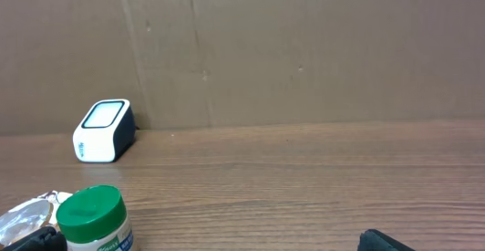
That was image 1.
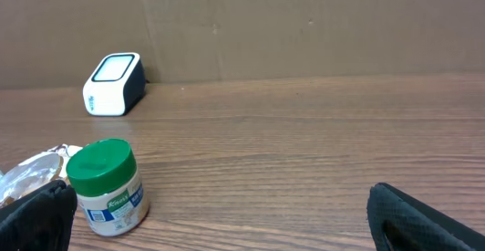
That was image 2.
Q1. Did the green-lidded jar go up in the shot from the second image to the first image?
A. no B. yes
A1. A

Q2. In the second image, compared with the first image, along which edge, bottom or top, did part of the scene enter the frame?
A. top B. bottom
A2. B

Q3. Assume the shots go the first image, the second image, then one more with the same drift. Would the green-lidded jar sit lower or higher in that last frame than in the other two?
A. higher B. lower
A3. A

